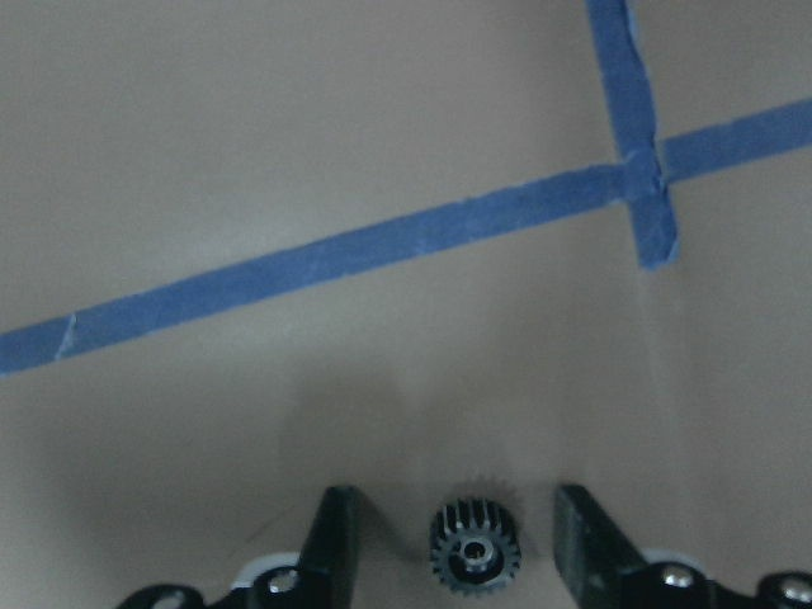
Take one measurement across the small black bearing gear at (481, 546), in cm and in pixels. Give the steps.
Real size ~ 2.1 cm
Edge pixels: (430, 546), (518, 546)
Size in the image = 518 - 430 = 88 px
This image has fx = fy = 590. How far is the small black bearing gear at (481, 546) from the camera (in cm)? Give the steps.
Distance = focal length * real size / size in the image = 590 * 2.1 / 88 = 14.1 cm
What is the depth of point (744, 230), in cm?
13.5
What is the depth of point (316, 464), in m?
0.15
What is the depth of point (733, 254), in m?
0.14
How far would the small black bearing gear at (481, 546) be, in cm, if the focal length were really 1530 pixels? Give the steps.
Distance = focal length * real size / size in the image = 1530 * 2.1 / 88 = 36.5 cm
